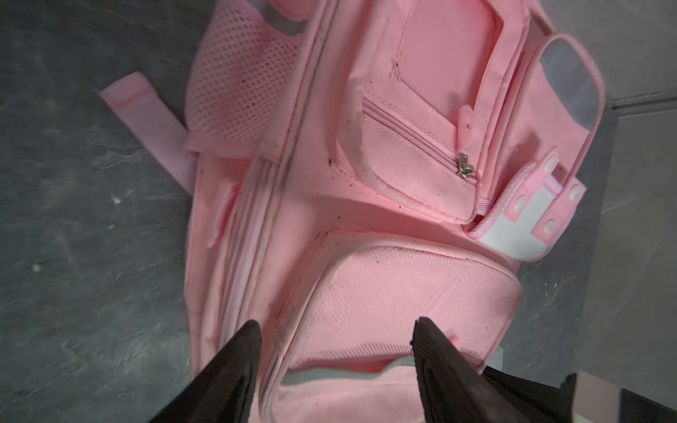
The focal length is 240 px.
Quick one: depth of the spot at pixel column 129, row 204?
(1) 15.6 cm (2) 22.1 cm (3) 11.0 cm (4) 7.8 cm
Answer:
(1)
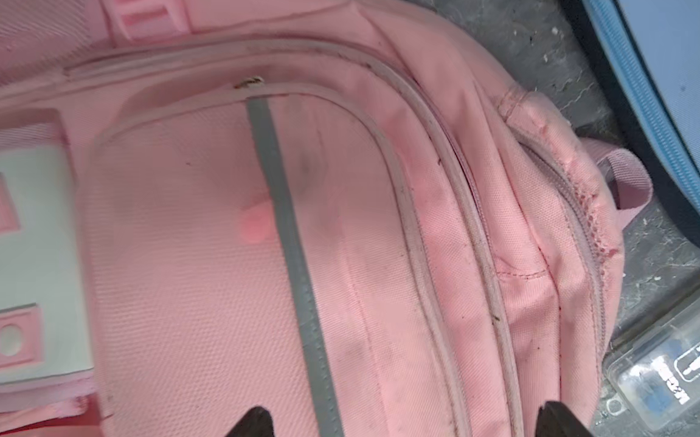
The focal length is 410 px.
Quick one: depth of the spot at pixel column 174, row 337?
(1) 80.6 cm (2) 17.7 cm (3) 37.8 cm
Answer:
(2)
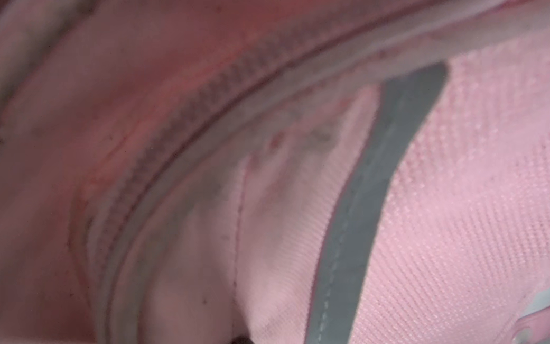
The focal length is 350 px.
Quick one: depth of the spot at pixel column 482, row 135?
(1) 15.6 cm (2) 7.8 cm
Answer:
(2)
